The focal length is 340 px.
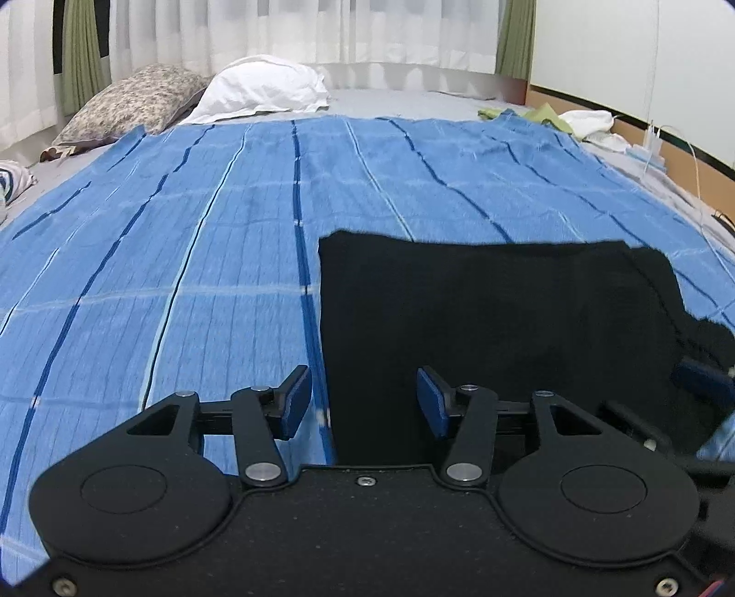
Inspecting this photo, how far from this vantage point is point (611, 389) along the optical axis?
0.572ft

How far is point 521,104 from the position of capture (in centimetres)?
152.2

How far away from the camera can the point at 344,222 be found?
0.335 m

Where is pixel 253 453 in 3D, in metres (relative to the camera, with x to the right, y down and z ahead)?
(-0.025, 0.036, 0.065)

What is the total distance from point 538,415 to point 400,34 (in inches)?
70.50

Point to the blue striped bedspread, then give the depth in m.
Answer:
[184,257], 0.279 m

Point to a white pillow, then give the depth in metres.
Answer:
(262, 90), 0.910 metres

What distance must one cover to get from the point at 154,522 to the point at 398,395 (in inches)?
5.87

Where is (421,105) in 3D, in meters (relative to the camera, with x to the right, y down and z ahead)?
(0.199, -0.660, 1.114)

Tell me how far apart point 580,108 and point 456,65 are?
709 mm

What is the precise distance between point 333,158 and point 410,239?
25.1 cm

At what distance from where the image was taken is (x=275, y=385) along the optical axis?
18.1cm

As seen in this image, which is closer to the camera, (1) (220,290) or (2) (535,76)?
(1) (220,290)

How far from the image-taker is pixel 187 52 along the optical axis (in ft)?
3.906

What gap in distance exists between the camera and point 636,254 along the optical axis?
0.295 meters

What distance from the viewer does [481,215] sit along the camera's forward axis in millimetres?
367

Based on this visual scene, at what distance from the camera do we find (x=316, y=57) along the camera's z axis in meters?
1.349

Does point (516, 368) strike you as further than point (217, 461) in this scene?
Yes

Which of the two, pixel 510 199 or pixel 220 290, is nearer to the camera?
pixel 220 290
